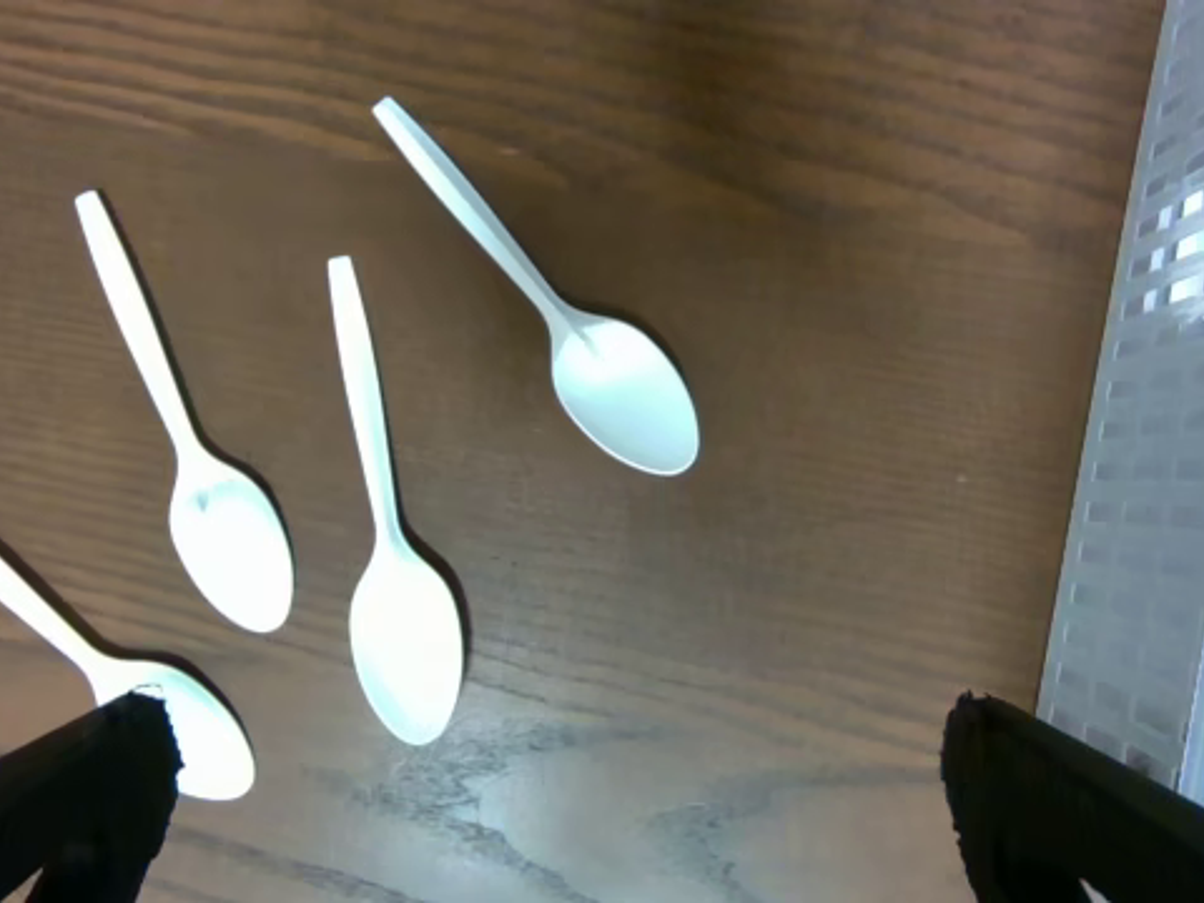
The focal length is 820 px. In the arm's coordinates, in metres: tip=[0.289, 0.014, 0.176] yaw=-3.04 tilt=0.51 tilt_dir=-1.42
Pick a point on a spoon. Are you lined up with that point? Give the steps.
Spoon: pixel (620, 385)
Going straight down, the gripper lands at: (561, 581)
Offset right in the picture ≈ 0.019 m
Offset up in the picture ≈ 0.066 m
Picture right, in the arm's axes = (cos(yaw), sin(yaw)) = (cos(-3.04), sin(-3.04)) = (-0.995, -0.101)
Picture up, in the arm's axes = (-sin(yaw), cos(yaw)) = (0.101, -0.995)
Move = offset right * picture right + offset up * picture up = 0.019 * (-0.995, -0.101) + 0.066 * (0.101, -0.995) = (-0.012, -0.068) m
Target = tip + move = (0.289, 0.014) + (-0.012, -0.068) = (0.277, -0.054) m
Distance to move = sqrt((-0.012)^2 + (-0.068)^2) = 0.069 m
Lined up (within 0.02 m)? 0.069 >= 0.02, so no
